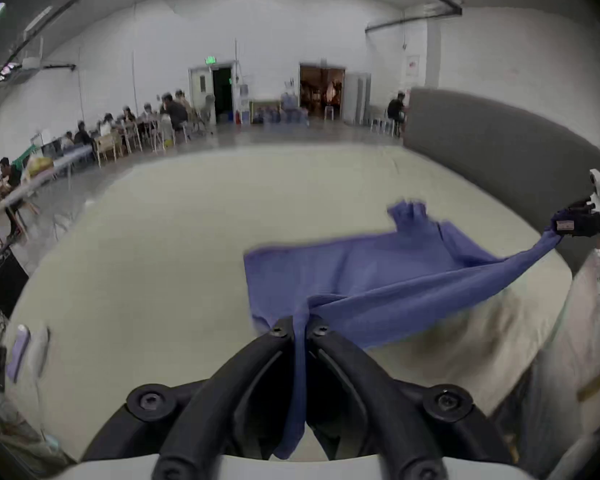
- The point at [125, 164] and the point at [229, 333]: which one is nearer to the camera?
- the point at [229, 333]
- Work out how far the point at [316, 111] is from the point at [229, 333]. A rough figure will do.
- 795 cm
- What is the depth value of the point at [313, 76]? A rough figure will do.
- 566 cm
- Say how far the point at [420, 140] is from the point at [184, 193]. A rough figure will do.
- 147 cm
